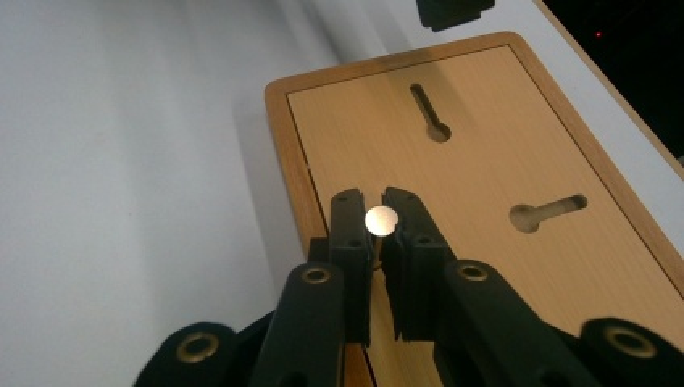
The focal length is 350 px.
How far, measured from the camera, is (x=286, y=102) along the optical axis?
0.133 meters

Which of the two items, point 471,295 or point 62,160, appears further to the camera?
point 62,160

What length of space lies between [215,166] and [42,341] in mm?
73

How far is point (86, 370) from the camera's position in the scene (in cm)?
9.3

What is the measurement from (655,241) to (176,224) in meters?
0.154

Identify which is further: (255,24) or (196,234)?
(255,24)

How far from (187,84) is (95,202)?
0.206ft

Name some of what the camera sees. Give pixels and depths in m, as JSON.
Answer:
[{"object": "round-headed nail", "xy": [381, 220], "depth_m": 0.085}]

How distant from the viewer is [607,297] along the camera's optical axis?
99mm

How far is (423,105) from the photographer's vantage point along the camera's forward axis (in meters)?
0.133

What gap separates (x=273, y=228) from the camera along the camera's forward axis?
133 mm

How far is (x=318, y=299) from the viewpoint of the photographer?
0.062 m

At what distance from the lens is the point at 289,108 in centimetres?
13.1

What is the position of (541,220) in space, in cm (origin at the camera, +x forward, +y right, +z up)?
(11.0, 6.4, -0.8)

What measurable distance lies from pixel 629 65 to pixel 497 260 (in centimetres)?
157.2

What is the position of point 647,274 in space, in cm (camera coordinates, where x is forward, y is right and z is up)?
(10.1, 9.0, -2.3)

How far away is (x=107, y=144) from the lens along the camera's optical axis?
12.4 centimetres

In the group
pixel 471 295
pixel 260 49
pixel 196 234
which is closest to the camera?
pixel 471 295
